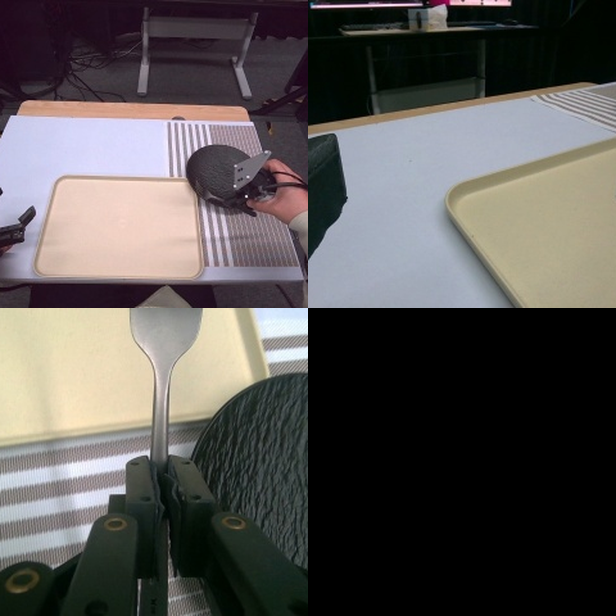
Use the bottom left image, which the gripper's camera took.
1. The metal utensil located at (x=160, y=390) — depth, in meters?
~0.095 meters
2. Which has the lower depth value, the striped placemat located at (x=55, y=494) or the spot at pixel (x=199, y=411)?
the striped placemat located at (x=55, y=494)
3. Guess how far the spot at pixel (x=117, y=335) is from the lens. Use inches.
~8.7 inches
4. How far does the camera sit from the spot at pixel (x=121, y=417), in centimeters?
~21.0 centimeters
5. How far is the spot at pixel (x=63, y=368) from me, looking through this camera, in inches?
~8.2 inches
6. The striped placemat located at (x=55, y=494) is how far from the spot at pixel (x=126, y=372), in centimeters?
~10.7 centimeters
